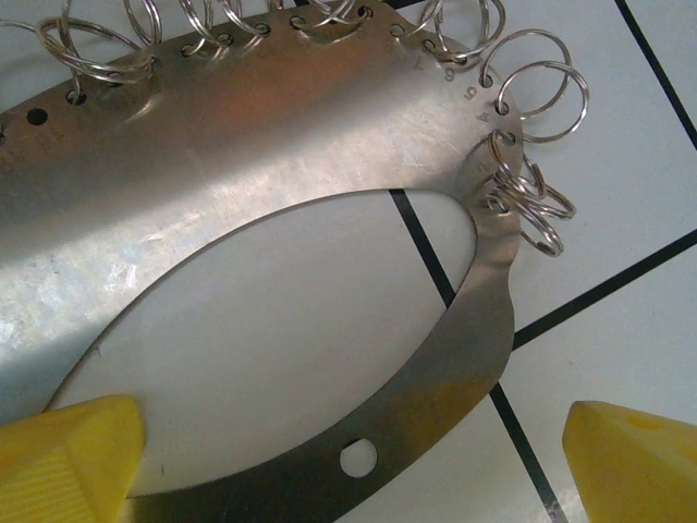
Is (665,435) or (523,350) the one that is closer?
(665,435)

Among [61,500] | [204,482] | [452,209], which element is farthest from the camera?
[452,209]

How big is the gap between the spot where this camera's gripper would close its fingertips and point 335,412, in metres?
0.011

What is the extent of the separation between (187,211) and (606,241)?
11.6 cm

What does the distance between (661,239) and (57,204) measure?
6.47 inches

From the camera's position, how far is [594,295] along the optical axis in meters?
0.121

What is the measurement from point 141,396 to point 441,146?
0.321 feet

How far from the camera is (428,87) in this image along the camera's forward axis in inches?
4.74

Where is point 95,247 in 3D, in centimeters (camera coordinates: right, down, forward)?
(-5.8, -0.4, 9.9)

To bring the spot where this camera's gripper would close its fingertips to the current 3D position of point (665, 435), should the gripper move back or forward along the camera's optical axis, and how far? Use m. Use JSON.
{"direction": "back", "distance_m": 0.020}

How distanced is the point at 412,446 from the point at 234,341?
50 millimetres

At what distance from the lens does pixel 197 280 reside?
102 mm

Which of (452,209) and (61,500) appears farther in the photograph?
(452,209)

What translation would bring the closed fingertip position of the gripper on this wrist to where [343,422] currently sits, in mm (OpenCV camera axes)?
(-2, 4, 9)

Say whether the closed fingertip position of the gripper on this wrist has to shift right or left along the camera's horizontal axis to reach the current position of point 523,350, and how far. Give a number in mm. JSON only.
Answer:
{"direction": "right", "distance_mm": 46}

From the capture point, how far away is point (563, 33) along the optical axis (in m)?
0.132

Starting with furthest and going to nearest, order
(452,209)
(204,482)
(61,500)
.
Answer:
(452,209) > (204,482) > (61,500)

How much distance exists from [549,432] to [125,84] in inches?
5.49

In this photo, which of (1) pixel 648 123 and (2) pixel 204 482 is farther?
(1) pixel 648 123

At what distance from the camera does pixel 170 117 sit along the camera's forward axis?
0.346 feet

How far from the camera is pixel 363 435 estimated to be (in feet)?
0.340

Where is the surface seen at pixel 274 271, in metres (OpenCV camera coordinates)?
(-0.017, 0.002, 0.106)

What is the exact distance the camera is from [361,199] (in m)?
0.112

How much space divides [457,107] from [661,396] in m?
0.100

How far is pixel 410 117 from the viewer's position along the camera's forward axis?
11.8 cm

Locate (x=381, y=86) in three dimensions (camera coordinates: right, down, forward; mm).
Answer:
(10, -48, 117)

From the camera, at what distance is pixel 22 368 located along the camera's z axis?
9.3cm
